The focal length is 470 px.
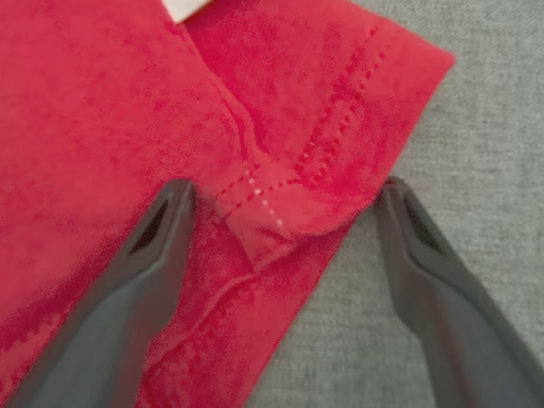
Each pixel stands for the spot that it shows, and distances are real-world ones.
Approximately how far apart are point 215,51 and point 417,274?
0.065m

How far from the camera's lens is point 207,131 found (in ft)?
0.327

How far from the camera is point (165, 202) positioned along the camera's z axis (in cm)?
9.2

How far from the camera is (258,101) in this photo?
0.104 m

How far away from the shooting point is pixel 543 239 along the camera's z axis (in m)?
0.100

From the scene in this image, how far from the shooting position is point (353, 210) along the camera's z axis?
0.096 m

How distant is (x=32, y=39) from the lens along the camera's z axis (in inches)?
4.01

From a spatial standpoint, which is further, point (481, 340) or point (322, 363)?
point (322, 363)

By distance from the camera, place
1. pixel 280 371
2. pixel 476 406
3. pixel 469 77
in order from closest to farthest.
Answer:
pixel 476 406 → pixel 280 371 → pixel 469 77

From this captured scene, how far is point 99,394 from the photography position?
0.065 m

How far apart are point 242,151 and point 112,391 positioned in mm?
51

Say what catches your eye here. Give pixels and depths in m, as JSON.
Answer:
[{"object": "stitched red hem", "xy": [274, 193], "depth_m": 0.095}]

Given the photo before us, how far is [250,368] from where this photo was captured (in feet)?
0.290

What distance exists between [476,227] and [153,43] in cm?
8.1

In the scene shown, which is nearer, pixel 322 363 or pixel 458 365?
pixel 458 365

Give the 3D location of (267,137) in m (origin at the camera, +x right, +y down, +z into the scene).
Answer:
(-0.001, -0.015, 0.102)

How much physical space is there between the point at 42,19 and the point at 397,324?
101mm

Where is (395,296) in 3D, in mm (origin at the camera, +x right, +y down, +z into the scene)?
(23, 17, 89)
